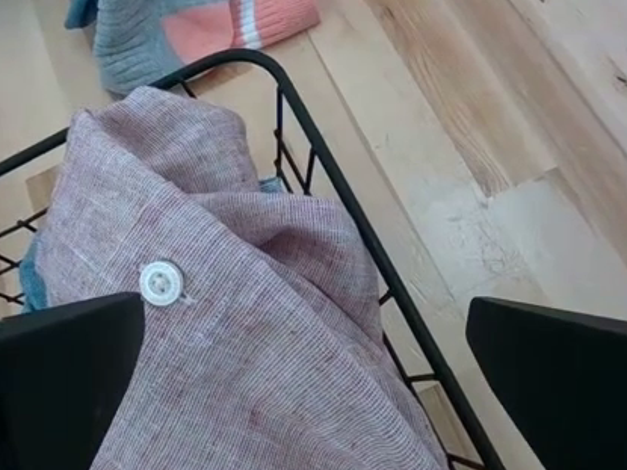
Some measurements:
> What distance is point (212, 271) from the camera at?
about 14 cm
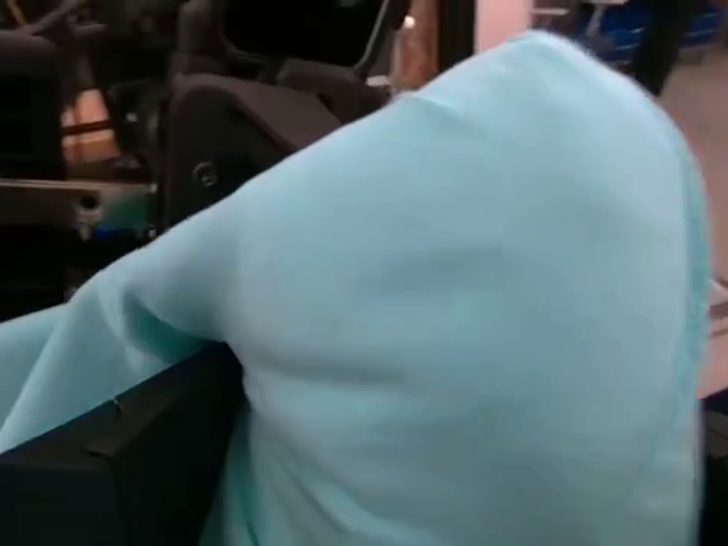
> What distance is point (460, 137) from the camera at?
about 7 cm
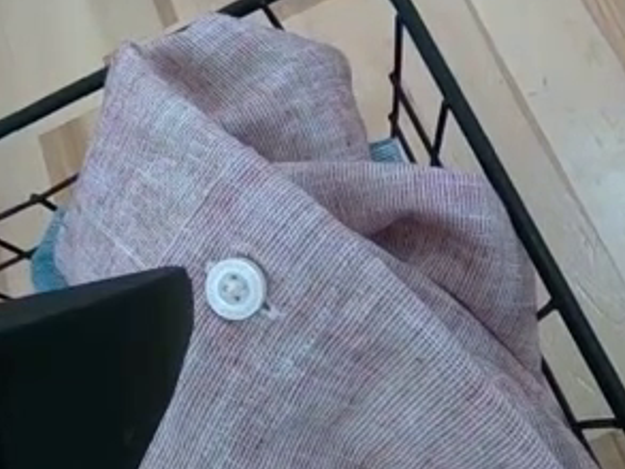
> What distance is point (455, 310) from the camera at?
about 16 cm
